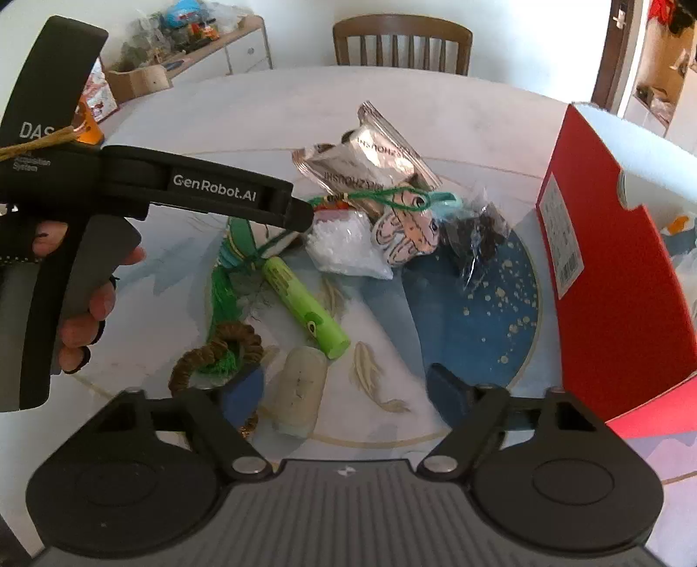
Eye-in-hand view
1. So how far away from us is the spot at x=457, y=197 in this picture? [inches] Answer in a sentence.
Measured from the camera, the spot at x=457, y=197 is 9.4in away.
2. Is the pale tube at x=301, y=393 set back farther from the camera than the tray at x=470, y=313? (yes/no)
no
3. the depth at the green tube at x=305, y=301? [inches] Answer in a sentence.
The depth of the green tube at x=305, y=301 is 7.9in.
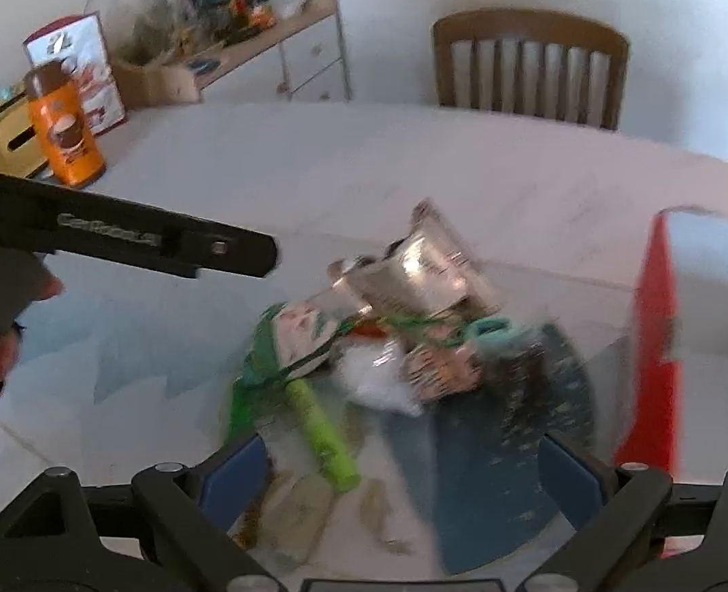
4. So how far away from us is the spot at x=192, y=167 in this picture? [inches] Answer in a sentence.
Measured from the camera, the spot at x=192, y=167 is 24.8in away.
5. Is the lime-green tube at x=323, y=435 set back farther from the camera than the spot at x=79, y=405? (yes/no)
no
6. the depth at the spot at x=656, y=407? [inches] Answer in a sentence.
The depth of the spot at x=656, y=407 is 7.5in.
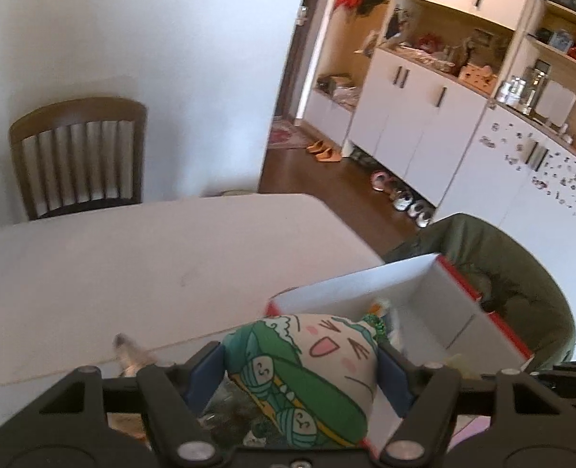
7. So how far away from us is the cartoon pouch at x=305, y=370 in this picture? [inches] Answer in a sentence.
Measured from the camera, the cartoon pouch at x=305, y=370 is 4.8in away.
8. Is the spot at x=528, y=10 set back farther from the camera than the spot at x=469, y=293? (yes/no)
yes
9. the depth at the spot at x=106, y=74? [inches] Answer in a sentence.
The depth of the spot at x=106, y=74 is 38.1in.
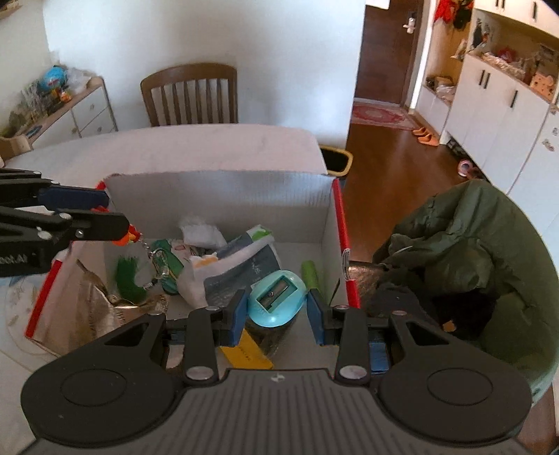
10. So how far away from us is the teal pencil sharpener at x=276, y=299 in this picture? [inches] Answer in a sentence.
Measured from the camera, the teal pencil sharpener at x=276, y=299 is 5.5in away.
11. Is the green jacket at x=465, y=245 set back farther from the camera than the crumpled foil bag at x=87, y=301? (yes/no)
yes
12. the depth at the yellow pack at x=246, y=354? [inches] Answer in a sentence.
The depth of the yellow pack at x=246, y=354 is 8.6in.
